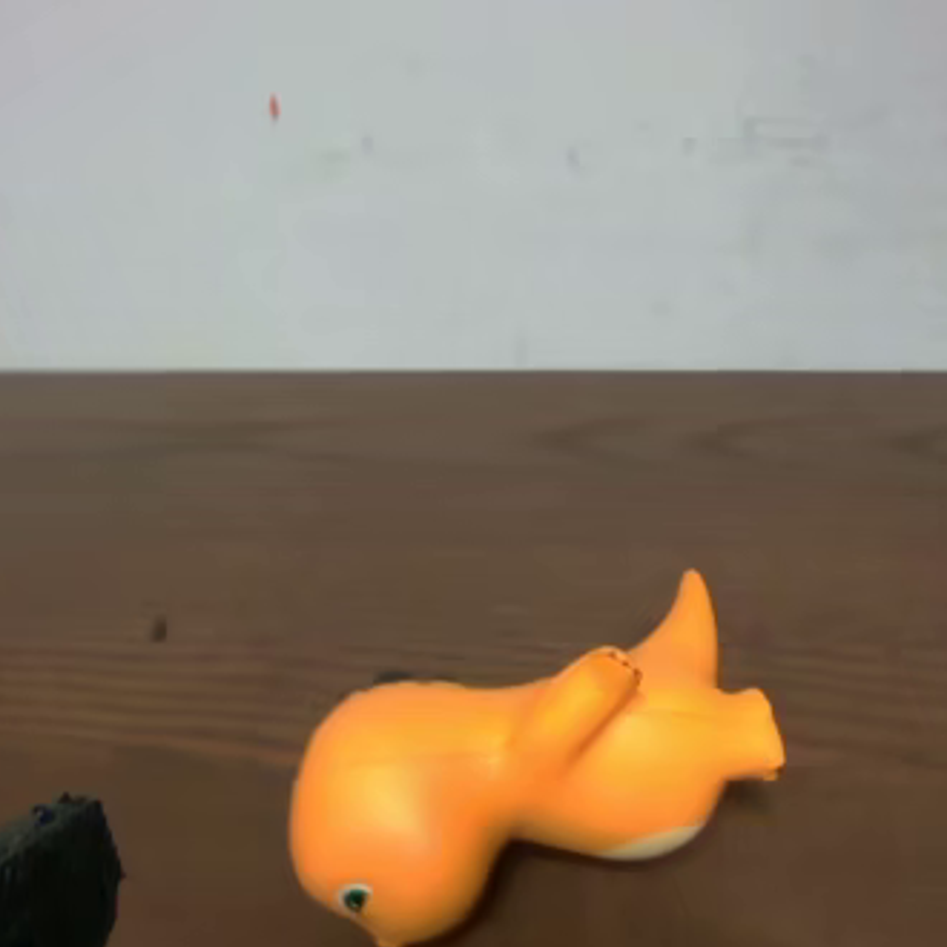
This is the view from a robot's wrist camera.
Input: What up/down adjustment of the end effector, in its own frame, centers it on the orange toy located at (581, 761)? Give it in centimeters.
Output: 9.7 centimeters down
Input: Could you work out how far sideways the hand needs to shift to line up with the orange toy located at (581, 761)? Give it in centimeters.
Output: 1.1 centimeters to the right
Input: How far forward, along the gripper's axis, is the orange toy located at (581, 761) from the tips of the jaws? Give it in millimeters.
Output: 125 millimeters
